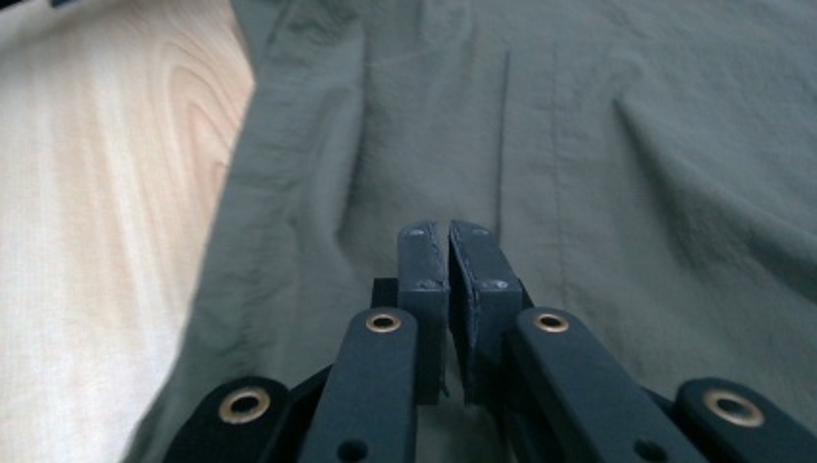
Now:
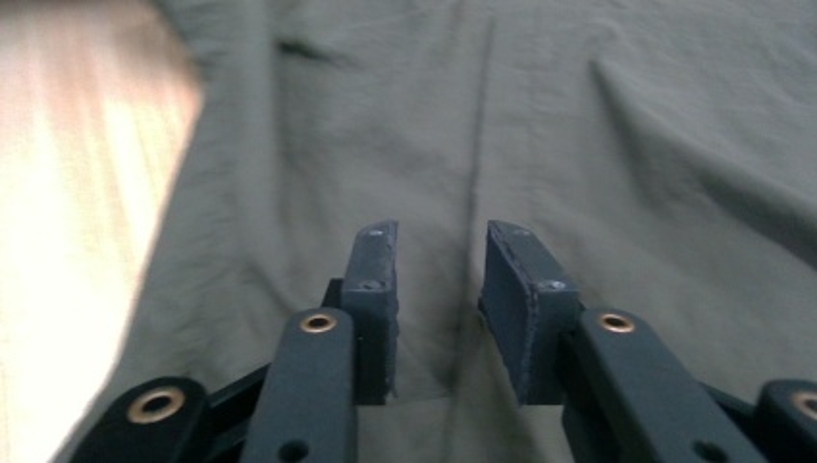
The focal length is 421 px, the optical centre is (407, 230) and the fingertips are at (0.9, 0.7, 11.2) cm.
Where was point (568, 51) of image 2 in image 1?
[590, 89]
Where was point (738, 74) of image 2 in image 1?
[773, 111]
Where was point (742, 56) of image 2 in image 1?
[780, 90]
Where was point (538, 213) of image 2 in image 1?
[568, 275]
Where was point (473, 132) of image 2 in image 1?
[494, 181]
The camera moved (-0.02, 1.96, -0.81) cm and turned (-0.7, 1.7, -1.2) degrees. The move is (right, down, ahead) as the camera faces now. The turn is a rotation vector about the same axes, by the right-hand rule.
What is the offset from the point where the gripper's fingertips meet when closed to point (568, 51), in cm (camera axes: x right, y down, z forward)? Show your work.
Same point in image 1: (590, 89)
Lens distortion: small
Corrected for the turn = (590, 89) rotated by (0.7, -1.7, 1.2) degrees = (579, 89)
Parallax in y = 89 - 51 = 38 px
Pixels from centre = 89 - 230 = -141 px
Depth = (focal length * move down - pixels from centre * move ahead) / parallax = (421 * 1.96 - (-141) * (-0.81)) / 38 = (825.16 - 114.21) / 38 = 710.95 / 38 = 18.7 cm
Right of the camera ≈ 7.2 cm
Down from the camera ≈ -8.1 cm
Offset = (right, down, depth) - fingertips = (7.2, -8.1, 18.7) - (0.9, 0.7, 11.2) = (6.3, -8.8, 7.5) cm
If I closed now, would that point be between the fingertips? no
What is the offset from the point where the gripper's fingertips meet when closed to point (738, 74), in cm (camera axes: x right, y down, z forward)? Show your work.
Same point in image 1: (773, 111)
Lens distortion: small
Corrected for the turn = (773, 111) rotated by (0.7, -1.7, 1.2) degrees = (755, 116)
Parallax in y = 116 - 74 = 42 px
Pixels from centre = 116 - 230 = -114 px
Depth = (focal length * move down - pixels from centre * move ahead) / parallax = (421 * 1.96 - (-114) * (-0.81)) / 42 = (825.16 - 92.34) / 42 = 732.82 / 42 = 17.4 cm
Right of the camera ≈ 13.8 cm
Down from the camera ≈ -6.6 cm
Offset = (right, down, depth) - fingertips = (13.8, -6.6, 17.4) - (0.9, 0.7, 11.2) = (12.9, -7.3, 6.2) cm
If I closed now, would that point be between the fingertips? no
